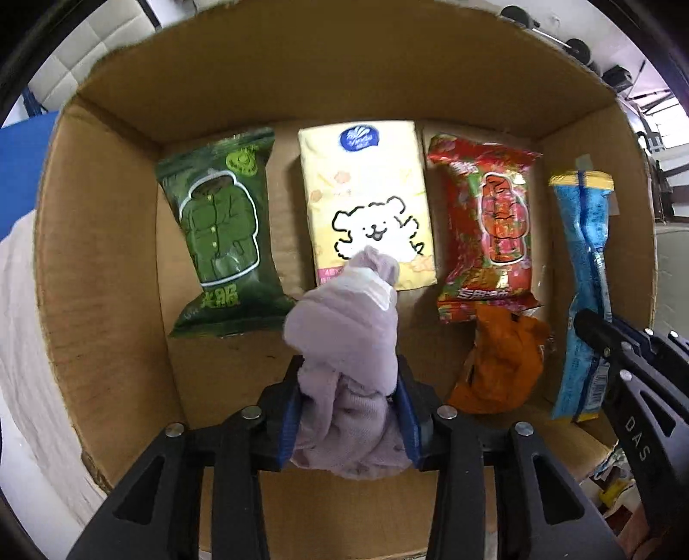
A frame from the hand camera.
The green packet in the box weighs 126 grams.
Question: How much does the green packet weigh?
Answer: The green packet weighs 126 grams.

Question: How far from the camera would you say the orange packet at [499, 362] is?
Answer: 0.131 m

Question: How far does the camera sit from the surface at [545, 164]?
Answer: 0.157 m

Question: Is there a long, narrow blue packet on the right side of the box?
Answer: Yes, a long, narrow blue packet is on the right side of the box.

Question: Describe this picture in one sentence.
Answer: A black gripper holds a bunched-up pinkish cloth above an open cardboard box containing several colourful packets.

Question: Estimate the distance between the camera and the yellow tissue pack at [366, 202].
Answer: 0.120 m

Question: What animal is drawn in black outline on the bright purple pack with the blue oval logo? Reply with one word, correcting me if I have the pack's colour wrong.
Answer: Yellow

